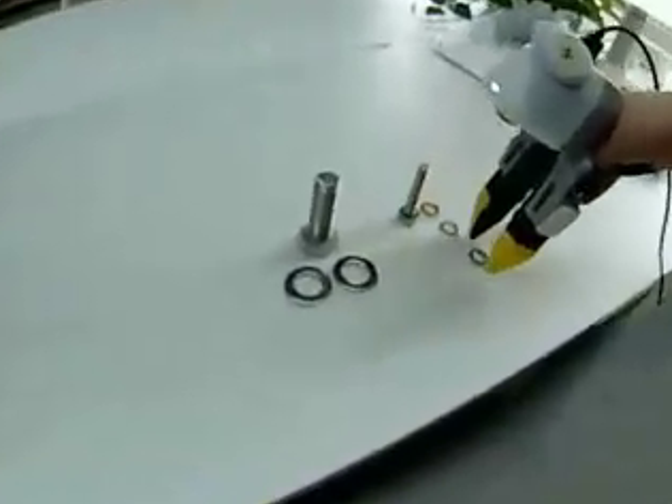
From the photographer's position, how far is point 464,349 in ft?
1.04

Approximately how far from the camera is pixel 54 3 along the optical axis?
357.4 cm

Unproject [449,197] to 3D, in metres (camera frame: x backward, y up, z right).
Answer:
(-0.443, 0.057, 0.112)

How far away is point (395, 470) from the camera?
0.27m

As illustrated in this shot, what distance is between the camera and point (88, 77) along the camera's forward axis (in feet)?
1.84

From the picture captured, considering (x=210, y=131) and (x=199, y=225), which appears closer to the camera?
(x=199, y=225)

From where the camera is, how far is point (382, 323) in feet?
1.06

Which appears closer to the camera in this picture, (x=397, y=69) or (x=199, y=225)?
(x=199, y=225)

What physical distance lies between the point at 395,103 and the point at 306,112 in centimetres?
12.6

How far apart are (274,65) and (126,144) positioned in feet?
0.87

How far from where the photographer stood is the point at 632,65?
40.28 inches

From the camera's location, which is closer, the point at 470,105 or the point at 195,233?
the point at 195,233

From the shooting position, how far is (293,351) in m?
0.30

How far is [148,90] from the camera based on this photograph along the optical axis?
533 millimetres

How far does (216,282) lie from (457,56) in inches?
25.64

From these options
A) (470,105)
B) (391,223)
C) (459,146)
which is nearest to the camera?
(391,223)

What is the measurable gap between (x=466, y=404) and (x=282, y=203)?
0.23 m

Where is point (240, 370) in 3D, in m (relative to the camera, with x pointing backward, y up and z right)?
(-0.282, -0.076, -0.063)

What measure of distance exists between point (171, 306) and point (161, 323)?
16 mm

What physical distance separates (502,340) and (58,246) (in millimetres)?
376

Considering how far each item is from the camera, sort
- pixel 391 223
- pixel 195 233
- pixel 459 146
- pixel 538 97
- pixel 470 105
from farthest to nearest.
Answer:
pixel 470 105 > pixel 459 146 > pixel 391 223 > pixel 195 233 > pixel 538 97

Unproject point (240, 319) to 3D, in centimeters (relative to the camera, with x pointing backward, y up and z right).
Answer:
(-31.0, -4.6, -6.8)

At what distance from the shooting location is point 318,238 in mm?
356
